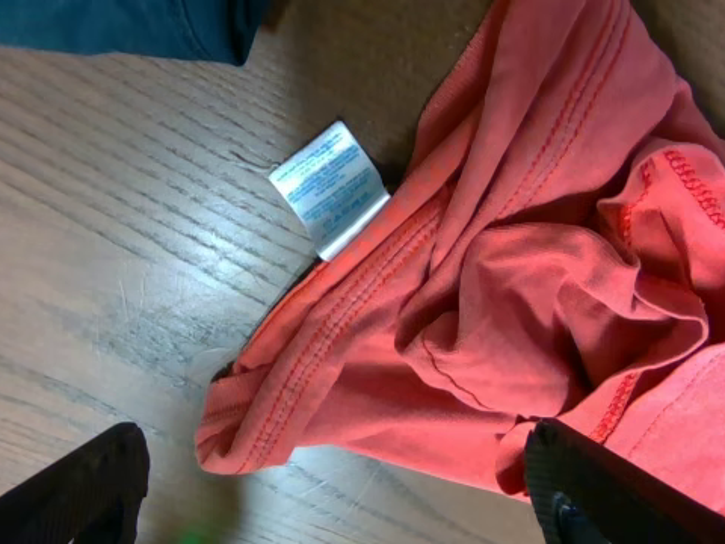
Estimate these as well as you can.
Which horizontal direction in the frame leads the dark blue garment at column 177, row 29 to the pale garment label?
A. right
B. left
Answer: A
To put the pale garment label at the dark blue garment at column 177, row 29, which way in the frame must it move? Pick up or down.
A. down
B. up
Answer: B
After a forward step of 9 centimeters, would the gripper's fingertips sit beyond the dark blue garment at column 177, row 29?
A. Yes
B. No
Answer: A
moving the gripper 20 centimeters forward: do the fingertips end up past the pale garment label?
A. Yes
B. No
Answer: A
